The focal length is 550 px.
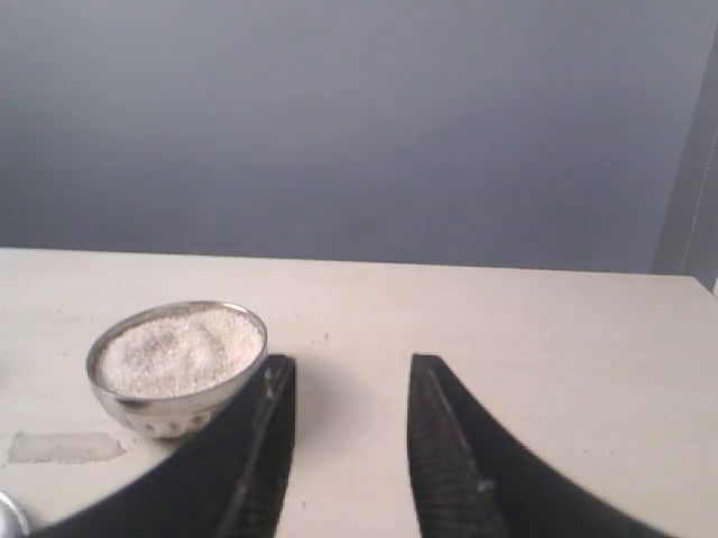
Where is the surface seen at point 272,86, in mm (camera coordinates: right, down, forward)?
(-143, -268, 935)

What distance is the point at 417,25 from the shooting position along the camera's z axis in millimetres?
874

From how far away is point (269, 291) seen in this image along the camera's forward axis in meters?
0.668

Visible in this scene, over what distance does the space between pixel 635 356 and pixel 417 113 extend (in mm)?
532

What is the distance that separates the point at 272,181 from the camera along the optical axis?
39.62 inches

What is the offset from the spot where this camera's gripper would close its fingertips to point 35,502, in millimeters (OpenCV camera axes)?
(-222, 146, 265)

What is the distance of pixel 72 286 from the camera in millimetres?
675

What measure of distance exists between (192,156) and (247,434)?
98.2 cm

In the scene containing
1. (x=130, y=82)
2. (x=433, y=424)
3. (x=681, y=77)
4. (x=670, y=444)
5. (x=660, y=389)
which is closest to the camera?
(x=433, y=424)

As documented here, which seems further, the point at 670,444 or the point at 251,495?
the point at 670,444

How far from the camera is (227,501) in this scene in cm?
6.5

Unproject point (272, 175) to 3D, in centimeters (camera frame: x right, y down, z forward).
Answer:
(-15.4, -12.7, 100.1)

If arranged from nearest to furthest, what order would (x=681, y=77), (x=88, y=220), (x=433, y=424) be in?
1. (x=433, y=424)
2. (x=681, y=77)
3. (x=88, y=220)

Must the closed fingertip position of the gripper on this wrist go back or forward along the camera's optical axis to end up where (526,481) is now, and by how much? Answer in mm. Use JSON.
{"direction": "back", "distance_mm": 48}

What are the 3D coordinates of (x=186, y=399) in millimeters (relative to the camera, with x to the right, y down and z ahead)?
(-120, 109, 391)

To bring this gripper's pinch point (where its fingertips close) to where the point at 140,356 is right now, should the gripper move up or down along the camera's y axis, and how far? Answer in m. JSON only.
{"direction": "down", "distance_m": 0.057}

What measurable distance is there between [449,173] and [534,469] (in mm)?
918

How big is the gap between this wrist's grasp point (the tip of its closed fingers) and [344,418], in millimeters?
365

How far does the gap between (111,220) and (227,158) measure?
28.0cm

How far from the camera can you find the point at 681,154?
3.039ft

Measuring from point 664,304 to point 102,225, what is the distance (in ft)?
3.180

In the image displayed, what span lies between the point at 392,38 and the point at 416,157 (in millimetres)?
199

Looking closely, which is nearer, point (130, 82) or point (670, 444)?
point (670, 444)

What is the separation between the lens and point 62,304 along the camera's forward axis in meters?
0.635

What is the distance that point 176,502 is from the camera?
0.212ft

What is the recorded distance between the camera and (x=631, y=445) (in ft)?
1.463

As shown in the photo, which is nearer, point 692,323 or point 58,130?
point 692,323
